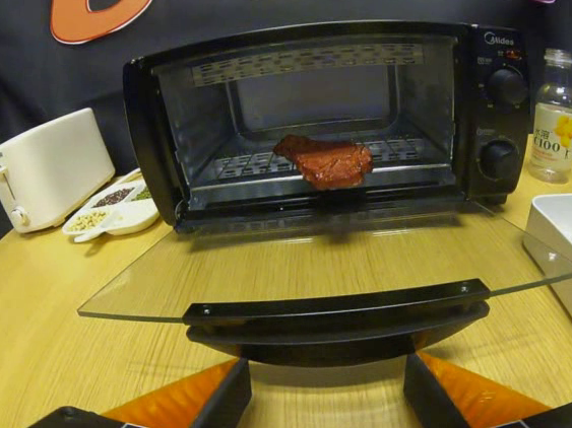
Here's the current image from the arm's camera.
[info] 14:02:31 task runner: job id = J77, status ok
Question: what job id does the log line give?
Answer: the job id is J77.

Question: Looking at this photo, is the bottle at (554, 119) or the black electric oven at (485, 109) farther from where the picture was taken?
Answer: the bottle

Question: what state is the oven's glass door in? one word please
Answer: open

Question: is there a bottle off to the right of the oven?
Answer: yes, there is

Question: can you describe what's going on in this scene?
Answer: a black toaster oven sits on a light wooden table with a reddish-brown piece of what looks like meat on its rack. a white appliance and a divided dish of small bits are on the left, and a clear bottle and a white container are on the right. the gripper's orange and black fingers show at the bottom.

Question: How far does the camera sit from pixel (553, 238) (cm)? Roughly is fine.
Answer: 15 cm

